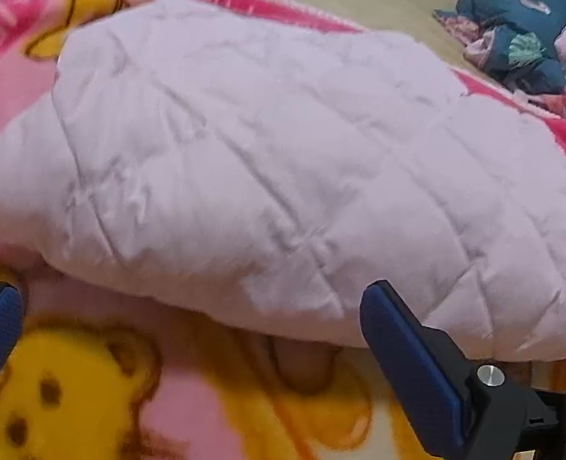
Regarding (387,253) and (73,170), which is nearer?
(73,170)

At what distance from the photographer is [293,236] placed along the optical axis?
189mm

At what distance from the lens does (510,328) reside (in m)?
0.227

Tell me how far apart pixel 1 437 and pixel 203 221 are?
15.1 centimetres

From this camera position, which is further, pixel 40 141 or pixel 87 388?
pixel 87 388

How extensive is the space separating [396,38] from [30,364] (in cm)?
38.5

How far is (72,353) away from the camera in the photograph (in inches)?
7.72

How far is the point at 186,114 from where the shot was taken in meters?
0.205

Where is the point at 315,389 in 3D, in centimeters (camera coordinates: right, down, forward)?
(2.3, 9.7, 24.0)

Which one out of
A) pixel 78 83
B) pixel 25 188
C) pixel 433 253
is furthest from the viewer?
pixel 433 253

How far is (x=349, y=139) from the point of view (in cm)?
21.7

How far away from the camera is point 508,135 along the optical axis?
298 millimetres

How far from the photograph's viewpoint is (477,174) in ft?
0.796

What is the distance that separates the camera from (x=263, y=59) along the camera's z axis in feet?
0.859

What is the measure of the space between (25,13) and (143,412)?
0.404 metres

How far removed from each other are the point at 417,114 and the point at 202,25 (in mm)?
176

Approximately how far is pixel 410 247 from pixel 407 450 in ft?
0.447

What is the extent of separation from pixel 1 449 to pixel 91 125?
0.562 ft

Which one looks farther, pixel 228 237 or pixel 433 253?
pixel 433 253

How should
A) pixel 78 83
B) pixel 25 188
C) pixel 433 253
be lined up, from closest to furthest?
pixel 25 188 → pixel 78 83 → pixel 433 253

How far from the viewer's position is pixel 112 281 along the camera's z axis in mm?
182

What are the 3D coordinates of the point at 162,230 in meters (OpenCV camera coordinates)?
(-0.051, 0.000, 0.171)

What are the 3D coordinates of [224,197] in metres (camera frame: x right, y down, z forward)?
(-0.026, -0.014, 0.182)
